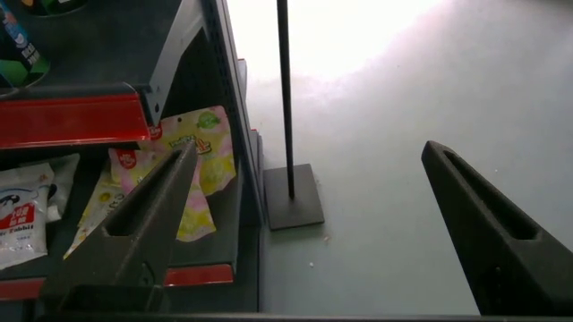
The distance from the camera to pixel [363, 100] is 160 cm.
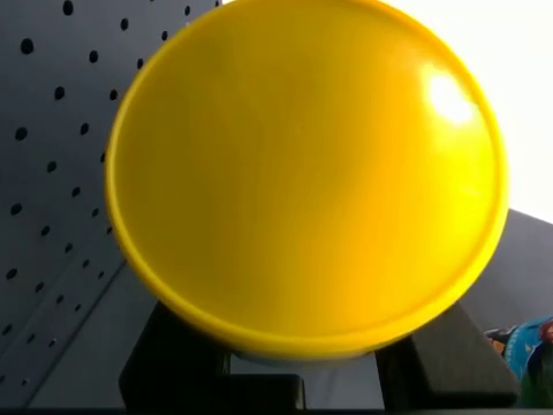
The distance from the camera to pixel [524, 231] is 29 cm.
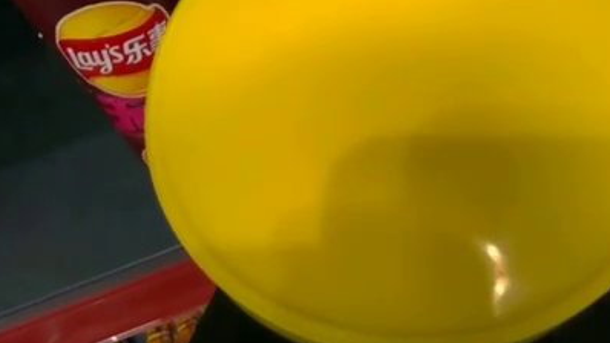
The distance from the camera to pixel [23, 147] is 45 cm.
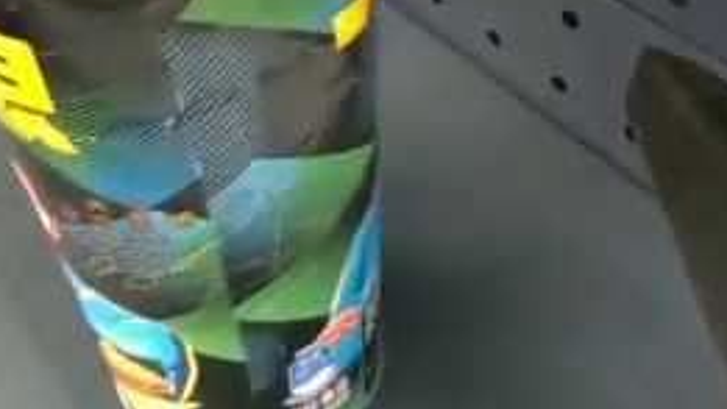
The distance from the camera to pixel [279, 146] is 14 cm.
